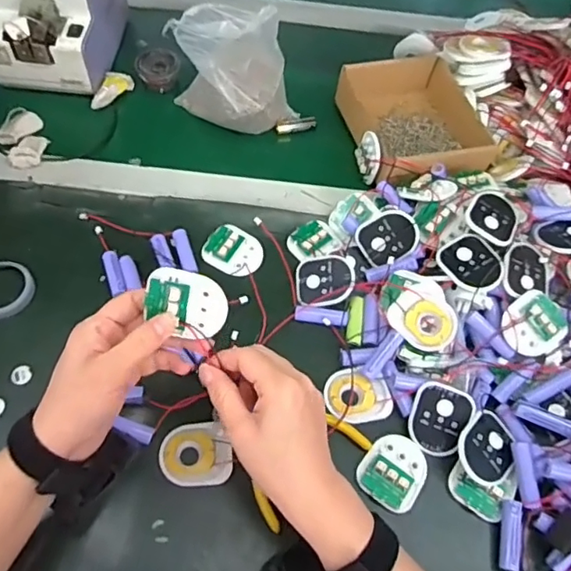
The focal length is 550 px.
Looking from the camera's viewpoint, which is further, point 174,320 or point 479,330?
point 479,330

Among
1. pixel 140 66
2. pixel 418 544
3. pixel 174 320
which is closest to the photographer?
pixel 174 320

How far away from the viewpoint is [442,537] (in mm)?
444

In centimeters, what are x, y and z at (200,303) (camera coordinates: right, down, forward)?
(-6.0, 1.3, 38.7)

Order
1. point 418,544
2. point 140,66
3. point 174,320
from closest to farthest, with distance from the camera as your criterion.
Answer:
point 174,320
point 418,544
point 140,66

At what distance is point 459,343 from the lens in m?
0.502

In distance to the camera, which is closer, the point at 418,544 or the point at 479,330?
the point at 418,544

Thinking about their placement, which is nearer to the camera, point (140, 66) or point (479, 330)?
point (479, 330)

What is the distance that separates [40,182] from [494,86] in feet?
1.713

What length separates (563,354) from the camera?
52.0 cm

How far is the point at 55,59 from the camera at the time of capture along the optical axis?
60.3cm

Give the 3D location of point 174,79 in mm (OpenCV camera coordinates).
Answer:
(-136, -253, 665)

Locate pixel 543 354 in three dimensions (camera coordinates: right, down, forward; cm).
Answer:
(22.5, 6.0, 49.3)

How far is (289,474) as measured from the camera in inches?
14.24

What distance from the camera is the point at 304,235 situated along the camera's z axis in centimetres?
56.8

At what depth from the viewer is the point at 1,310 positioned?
20.00 inches

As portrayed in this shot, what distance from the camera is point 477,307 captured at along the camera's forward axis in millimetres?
508

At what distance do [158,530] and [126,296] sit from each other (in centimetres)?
18.3

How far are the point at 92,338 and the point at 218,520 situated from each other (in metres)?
0.178

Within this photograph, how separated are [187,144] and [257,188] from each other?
116 mm

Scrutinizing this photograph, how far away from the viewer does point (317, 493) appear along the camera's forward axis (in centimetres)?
36.3

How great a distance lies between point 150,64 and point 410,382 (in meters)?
0.480

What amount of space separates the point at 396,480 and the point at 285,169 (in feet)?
1.194
